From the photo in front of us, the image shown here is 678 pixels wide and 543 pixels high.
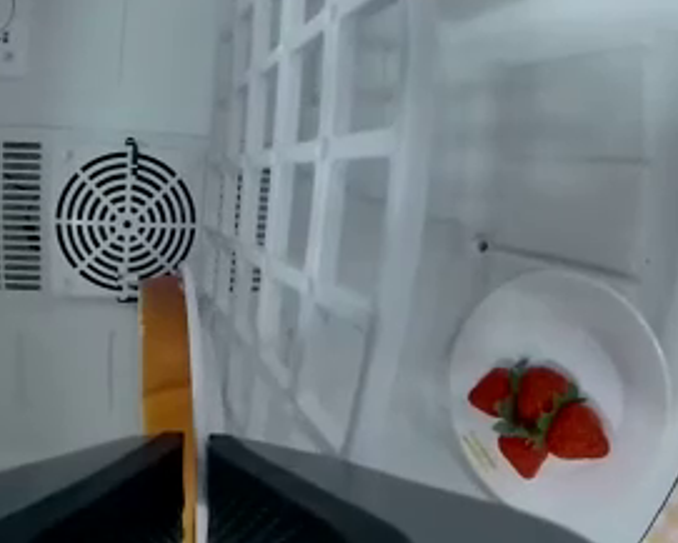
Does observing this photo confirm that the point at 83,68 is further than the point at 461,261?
No

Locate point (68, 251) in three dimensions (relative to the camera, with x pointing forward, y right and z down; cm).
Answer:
(16.8, -14.4, -1.0)

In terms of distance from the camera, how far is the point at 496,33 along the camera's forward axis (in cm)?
26.9

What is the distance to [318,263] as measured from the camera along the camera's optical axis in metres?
0.097

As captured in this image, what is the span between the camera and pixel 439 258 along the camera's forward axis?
1.041 ft

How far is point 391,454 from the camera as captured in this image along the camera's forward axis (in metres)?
0.305

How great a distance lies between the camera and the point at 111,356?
0.199m

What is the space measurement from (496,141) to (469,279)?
10.6 centimetres

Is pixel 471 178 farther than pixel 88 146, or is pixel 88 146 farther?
pixel 471 178

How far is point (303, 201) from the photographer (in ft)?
0.810

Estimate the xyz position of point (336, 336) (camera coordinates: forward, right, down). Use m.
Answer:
(0.287, -0.001, 0.048)

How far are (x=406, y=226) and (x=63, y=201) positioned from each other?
18.2cm

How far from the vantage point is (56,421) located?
18.7cm

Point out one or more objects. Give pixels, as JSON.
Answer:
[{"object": "wire shelf", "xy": [328, 103]}]

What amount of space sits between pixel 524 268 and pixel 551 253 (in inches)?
0.91

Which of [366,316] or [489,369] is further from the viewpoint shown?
[489,369]

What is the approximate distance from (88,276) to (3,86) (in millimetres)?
119

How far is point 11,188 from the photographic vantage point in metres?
0.148
